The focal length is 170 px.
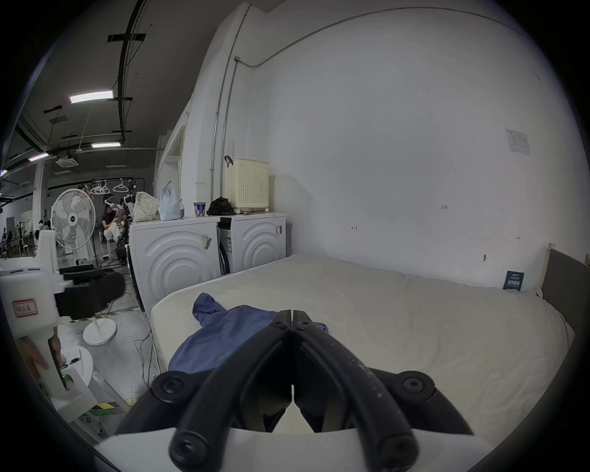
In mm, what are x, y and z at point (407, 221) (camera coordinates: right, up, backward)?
(741, 101, -1002)

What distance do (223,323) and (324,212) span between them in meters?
1.146

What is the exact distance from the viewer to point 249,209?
1.521 meters

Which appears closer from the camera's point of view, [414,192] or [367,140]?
[414,192]

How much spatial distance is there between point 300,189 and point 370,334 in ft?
4.419

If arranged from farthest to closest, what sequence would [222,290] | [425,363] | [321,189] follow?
[321,189], [222,290], [425,363]

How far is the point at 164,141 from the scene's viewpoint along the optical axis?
215.72 inches

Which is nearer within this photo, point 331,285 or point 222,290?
point 222,290

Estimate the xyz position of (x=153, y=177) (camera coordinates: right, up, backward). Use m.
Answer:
(-5.527, 2.301, -5.092)

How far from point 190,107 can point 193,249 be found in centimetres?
263.8

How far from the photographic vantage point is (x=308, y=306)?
0.657 meters

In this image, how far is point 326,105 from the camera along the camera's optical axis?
4.098 ft

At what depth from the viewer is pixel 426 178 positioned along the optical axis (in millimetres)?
874

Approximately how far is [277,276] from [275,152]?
136.3cm

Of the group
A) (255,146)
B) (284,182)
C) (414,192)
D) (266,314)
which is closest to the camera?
(266,314)

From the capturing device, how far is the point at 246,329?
50.9cm

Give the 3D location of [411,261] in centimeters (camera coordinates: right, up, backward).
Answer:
(78.0, -17.0, -100.2)

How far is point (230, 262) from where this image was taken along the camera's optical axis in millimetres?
1176

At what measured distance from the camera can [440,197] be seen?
83.1 cm

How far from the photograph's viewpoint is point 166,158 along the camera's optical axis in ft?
11.217

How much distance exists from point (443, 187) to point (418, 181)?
6.89 inches

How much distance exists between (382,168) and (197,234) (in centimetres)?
129.0
